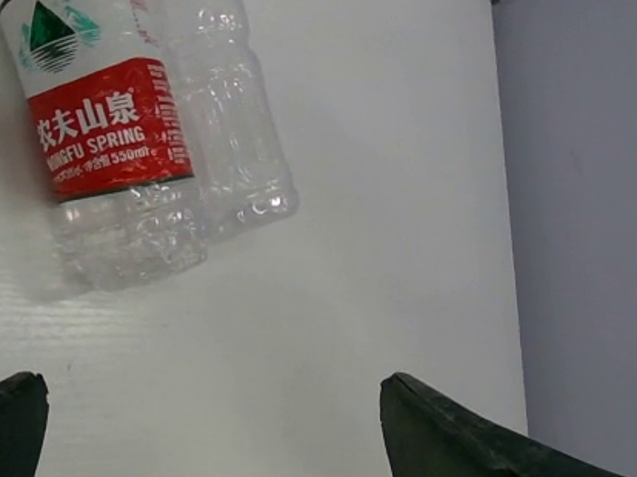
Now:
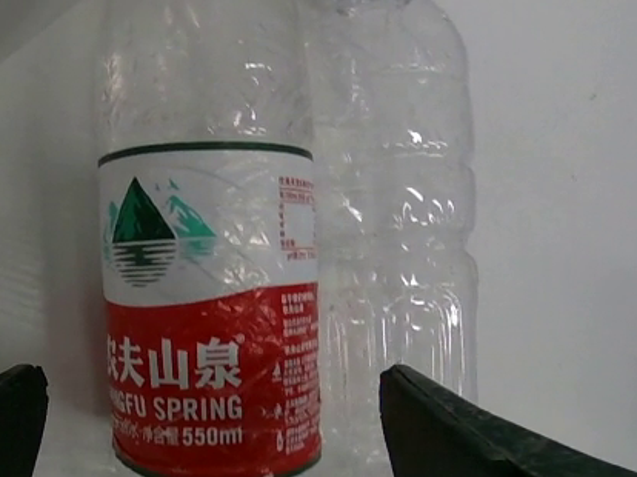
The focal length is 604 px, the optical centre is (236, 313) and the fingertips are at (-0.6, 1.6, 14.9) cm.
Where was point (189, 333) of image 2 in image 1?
[99, 91]
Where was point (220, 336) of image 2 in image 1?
[119, 90]
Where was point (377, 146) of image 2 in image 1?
out of view
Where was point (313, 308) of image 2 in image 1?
[166, 78]
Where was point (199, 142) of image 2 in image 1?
out of view
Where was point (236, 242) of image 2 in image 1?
[113, 30]
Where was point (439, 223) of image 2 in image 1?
[227, 29]
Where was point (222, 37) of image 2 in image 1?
out of view
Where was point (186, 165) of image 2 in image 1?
out of view
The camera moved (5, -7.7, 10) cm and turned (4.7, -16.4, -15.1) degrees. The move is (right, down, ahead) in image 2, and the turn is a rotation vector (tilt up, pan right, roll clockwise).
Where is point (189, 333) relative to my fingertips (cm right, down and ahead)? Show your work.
In image 1: (99, 91)
Lens distortion: small
With the camera's turn undone = (99, 91) rotated by (-4.7, 16.4, 15.1) degrees = (327, 143)
Disparity in y = 143 - 333 = -190 px
Pixels from centre = 143 - 313 = -170 px
Depth = (focal length * move down - pixels from centre * move ahead) / disparity = (604 * (-7.7) - (-170) * 10) / (-190) = (-4650.8 - (-1700)) / (-190) = -2950.8 / (-190) = 15.5 cm
Right of the camera = (x - centre x) * depth / focal length = (189 - 236) * 15.5 / 604 = -1.2 cm
Down from the camera = (y - centre y) * depth / focal length = (333 - 313) * 15.5 / 604 = 0.5 cm
Offset = (right, down, depth) - fingertips = (-1.2, 0.5, 15.5) - (-0.6, 1.6, 14.9) = (-0.6, -1.1, 0.6) cm
Between the fingers? maybe
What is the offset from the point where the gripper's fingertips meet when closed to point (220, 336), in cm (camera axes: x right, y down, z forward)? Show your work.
In image 1: (119, 90)
Lens distortion: small
With the camera's turn undone = (119, 90) rotated by (-4.7, 16.4, 15.1) degrees = (346, 145)
Disparity in y = 145 - 336 = -191 px
Pixels from centre = 145 - 313 = -168 px
Depth = (focal length * move down - pixels from centre * move ahead) / disparity = (604 * (-7.7) - (-168) * 10) / (-191) = (-4650.8 - (-1680)) / (-191) = -2970.8 / (-191) = 15.6 cm
Right of the camera = (x - centre x) * depth / focal length = (220 - 236) * 15.6 / 604 = -0.4 cm
Down from the camera = (y - centre y) * depth / focal length = (336 - 313) * 15.6 / 604 = 0.6 cm
Offset = (right, down, depth) - fingertips = (-0.4, 0.6, 15.6) - (-0.6, 1.6, 14.9) = (0.2, -1.0, 0.7) cm
Between the fingers? maybe
